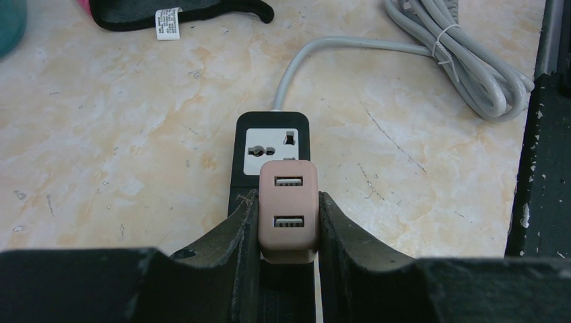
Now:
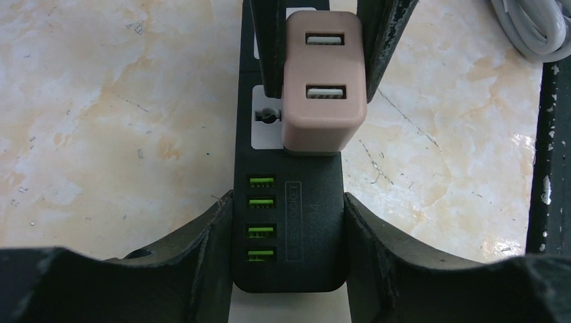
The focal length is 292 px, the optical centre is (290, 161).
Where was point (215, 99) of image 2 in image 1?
hidden
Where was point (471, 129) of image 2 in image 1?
[457, 160]
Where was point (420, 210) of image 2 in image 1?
[406, 223]
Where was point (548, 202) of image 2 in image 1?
[526, 226]
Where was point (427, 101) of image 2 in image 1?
[419, 136]
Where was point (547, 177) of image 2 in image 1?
[526, 205]
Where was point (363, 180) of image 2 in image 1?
[358, 195]
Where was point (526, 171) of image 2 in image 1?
[507, 198]
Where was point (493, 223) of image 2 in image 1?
[473, 239]
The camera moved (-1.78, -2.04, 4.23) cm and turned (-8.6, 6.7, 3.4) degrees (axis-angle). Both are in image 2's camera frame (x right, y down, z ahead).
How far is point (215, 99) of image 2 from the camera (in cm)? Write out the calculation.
Same point in image 1: hidden, so can't triangulate
Depth by eye ≈ 17.4 cm
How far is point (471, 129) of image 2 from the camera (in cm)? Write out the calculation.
Same point in image 1: (457, 160)
Lens distortion: small
Corrected for the turn = (457, 160) rotated by (8.6, -6.7, -3.4) degrees = (415, 109)
Shift in x = 415 - 471 = -56 px
Pixels from centre = 415 - 290 = 125 px
Depth = (focal length × move right - pixels from centre × move ahead) / shift = (292 × (-1.78) - 125 × 4.23) / (-56) = (-519.76 - 528.75) / (-56) = -1048.51 / (-56) = 18.7 cm
